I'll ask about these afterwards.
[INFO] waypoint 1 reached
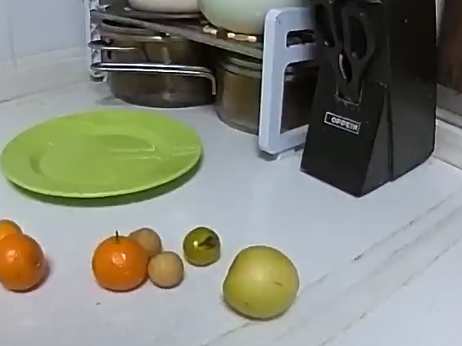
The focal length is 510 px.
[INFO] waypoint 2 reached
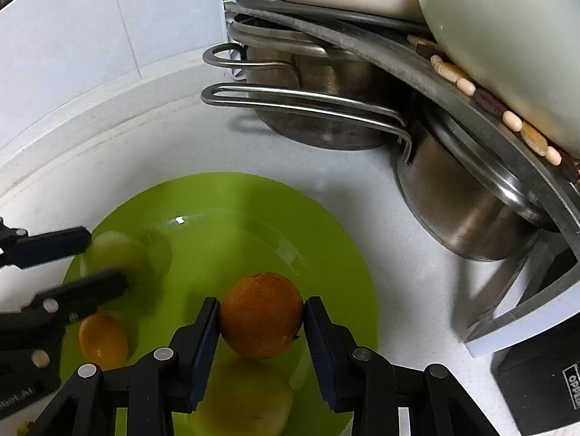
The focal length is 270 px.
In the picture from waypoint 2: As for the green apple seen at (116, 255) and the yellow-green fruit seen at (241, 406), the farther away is the green apple.
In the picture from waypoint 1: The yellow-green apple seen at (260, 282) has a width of 5.0 cm.
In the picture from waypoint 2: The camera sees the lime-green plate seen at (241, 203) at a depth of 19.7 cm.
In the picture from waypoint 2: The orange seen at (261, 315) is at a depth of 10.2 cm.
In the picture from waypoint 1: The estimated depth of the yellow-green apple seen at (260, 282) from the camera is 32.6 cm.
